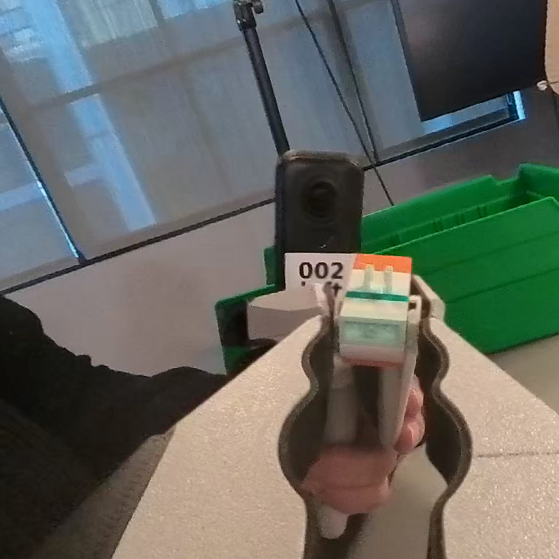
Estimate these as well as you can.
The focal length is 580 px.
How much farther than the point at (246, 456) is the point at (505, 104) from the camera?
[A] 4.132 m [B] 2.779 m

B

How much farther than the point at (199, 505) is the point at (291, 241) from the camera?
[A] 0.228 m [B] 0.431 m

A

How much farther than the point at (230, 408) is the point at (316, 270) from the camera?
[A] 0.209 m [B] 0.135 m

A

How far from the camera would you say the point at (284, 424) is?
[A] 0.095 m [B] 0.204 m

A

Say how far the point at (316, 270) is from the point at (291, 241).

0.020 m

